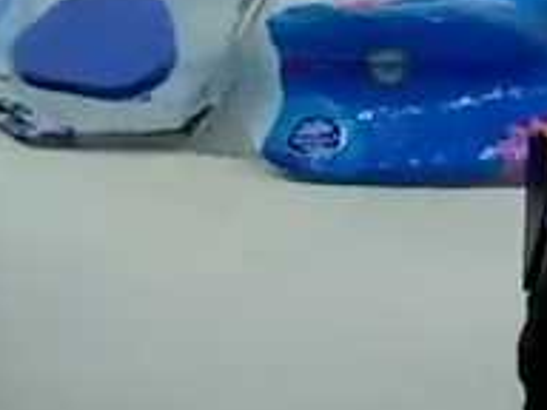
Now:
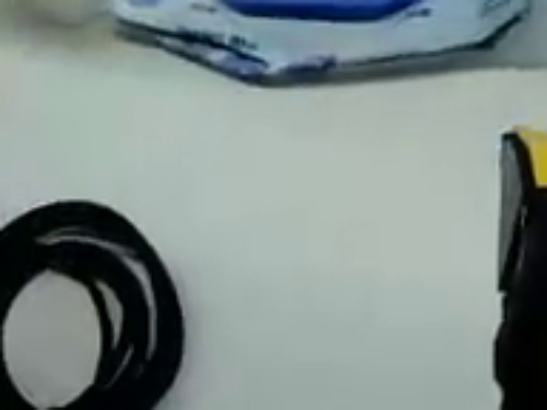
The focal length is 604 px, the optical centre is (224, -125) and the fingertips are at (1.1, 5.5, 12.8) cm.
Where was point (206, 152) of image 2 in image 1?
out of view
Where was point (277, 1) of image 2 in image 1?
[50, 76]
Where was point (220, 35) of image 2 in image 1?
[5, 101]
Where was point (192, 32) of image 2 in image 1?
out of view
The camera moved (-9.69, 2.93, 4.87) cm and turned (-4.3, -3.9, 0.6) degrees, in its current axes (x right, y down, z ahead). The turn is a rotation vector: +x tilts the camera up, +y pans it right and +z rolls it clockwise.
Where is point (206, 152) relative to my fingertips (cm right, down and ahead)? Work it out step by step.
In image 1: out of view, so can't triangulate
Estimated depth ≈ 23.3 cm
Right of the camera ≈ -0.8 cm
Down from the camera ≈ 11.6 cm
Offset = (right, down, depth) - fingertips = (-0.8, 11.6, 23.3) - (1.1, 5.5, 12.8) = (-1.9, 6.1, 10.5) cm
Between the fingers? no
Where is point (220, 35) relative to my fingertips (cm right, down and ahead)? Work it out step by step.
In image 1: (5, 101)
Lens distortion: too large to triangulate
Estimated depth ≈ 27.3 cm
Right of the camera ≈ -0.2 cm
Down from the camera ≈ 7.4 cm
Offset = (right, down, depth) - fingertips = (-0.2, 7.4, 27.3) - (1.1, 5.5, 12.8) = (-1.3, 1.9, 14.5) cm
Between the fingers? no
